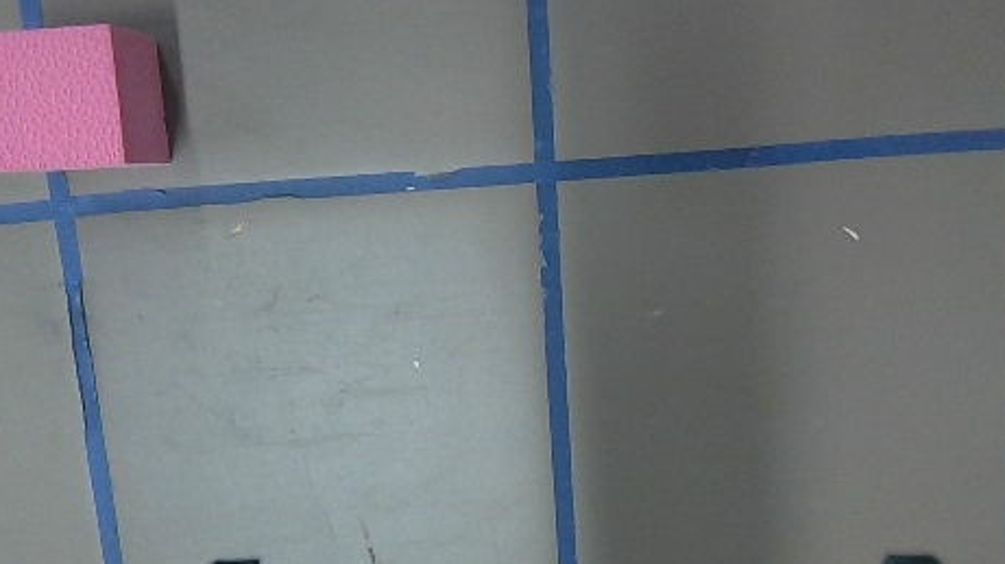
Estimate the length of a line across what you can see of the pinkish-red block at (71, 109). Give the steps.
Real size: about 5.9 cm
Edge pixels: (65, 27), (76, 168)
Size in pixels = sqrt((76 - 65)^2 + (168 - 27)^2) = 141 px
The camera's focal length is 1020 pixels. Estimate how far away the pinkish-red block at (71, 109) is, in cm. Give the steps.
Depth = focal length * real size / size in pixels = 1020 * 5.9 / 141 = 42.7 cm
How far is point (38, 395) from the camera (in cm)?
52.4
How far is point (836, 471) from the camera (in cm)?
52.3
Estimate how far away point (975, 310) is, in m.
0.506
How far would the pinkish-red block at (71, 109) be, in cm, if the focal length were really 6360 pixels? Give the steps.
Depth = focal length * real size / size in pixels = 6360 * 5.9 / 141 = 266.1 cm
